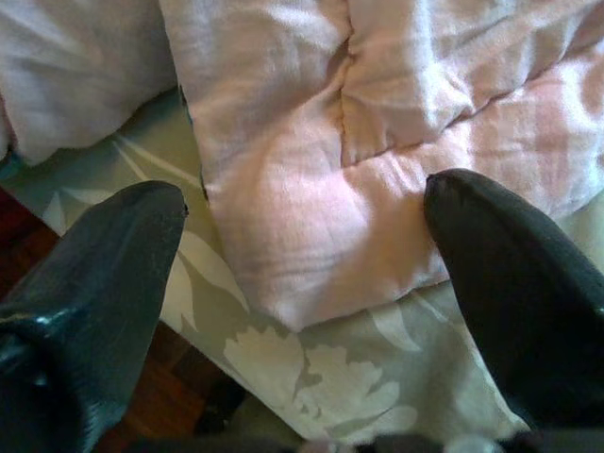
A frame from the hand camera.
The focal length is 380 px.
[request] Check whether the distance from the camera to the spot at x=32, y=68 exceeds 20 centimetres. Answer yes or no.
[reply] no
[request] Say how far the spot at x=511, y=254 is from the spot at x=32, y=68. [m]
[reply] approx. 0.122 metres
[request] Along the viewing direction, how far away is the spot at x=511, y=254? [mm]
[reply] approx. 68 millimetres
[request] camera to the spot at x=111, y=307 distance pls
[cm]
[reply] approx. 6.2 centimetres
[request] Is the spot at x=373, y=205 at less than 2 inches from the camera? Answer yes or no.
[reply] no
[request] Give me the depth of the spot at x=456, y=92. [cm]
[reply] approx. 10.2 centimetres
